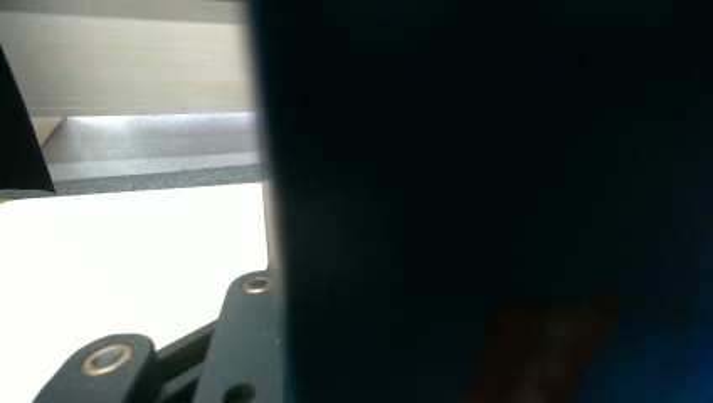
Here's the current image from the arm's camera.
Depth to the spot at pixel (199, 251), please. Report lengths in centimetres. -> 33.8 centimetres.
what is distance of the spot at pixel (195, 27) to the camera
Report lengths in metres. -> 1.298 metres.
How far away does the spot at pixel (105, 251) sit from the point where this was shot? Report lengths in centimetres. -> 32.6 centimetres.
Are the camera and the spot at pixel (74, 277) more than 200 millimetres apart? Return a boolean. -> True
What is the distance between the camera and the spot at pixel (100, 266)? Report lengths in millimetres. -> 312 millimetres.
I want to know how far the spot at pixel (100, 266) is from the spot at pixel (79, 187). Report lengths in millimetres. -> 1448 millimetres.
